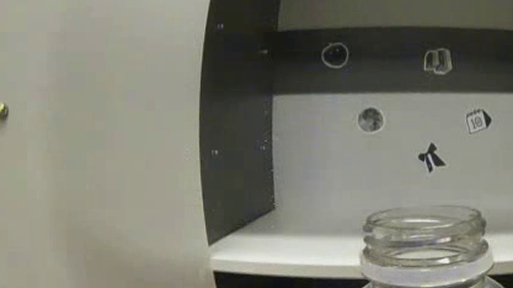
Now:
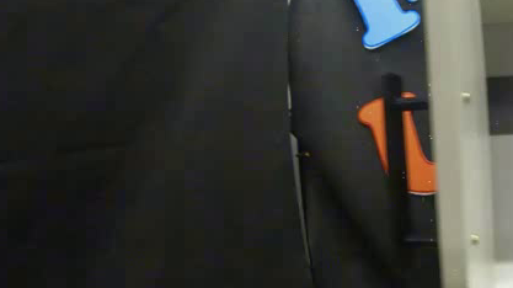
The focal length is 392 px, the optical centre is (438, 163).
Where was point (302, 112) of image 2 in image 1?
hidden
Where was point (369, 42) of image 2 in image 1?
hidden
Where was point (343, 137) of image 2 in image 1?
hidden
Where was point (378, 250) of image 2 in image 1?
hidden
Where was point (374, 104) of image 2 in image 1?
hidden
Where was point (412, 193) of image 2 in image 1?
hidden
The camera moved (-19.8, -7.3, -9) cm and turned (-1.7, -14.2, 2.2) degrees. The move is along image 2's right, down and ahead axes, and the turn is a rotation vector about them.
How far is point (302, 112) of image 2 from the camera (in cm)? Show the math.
Match in image 1: hidden, so can't triangulate
Estimated depth: about 105.5 cm
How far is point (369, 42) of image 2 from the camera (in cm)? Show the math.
Match in image 1: hidden, so can't triangulate
Estimated depth: about 101.8 cm
